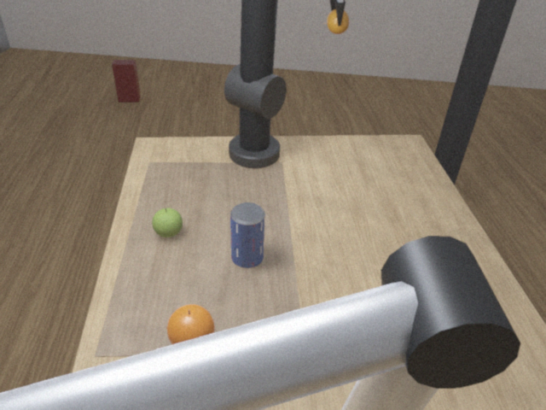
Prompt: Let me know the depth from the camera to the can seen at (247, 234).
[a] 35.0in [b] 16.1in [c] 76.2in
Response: [a] 35.0in

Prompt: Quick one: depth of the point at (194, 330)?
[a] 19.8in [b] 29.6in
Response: [b] 29.6in

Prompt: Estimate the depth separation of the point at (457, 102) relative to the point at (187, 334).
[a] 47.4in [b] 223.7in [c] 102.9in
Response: [a] 47.4in

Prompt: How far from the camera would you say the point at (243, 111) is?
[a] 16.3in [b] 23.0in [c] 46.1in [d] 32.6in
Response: [c] 46.1in

